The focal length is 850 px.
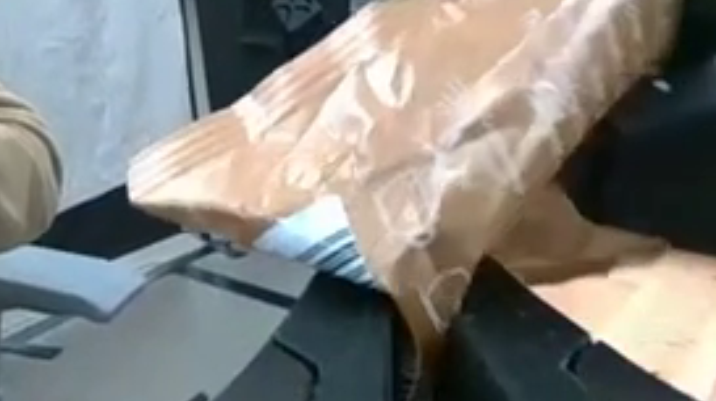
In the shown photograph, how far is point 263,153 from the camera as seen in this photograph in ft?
0.319

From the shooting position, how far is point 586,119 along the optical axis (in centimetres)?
9.7

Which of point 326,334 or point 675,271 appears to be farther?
point 675,271

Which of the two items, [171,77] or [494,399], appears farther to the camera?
[171,77]

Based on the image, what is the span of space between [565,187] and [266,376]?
0.051 m

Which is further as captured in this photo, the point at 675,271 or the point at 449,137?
the point at 675,271

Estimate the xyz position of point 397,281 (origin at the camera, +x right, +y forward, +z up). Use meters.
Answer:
(0.004, 0.086, -0.008)

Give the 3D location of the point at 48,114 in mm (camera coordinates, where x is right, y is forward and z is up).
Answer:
(-867, 2312, 243)

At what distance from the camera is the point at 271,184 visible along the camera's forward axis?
93mm

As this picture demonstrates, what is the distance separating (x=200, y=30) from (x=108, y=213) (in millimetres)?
637

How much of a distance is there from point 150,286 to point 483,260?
2575mm

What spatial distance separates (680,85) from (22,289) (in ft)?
2.948

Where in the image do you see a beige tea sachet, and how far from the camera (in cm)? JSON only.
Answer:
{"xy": [460, 106], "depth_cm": 9.6}

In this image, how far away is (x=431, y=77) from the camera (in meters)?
0.100

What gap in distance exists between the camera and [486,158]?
0.091 meters

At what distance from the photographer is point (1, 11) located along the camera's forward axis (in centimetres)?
213.5

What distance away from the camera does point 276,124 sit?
99mm

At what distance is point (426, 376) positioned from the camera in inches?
3.51
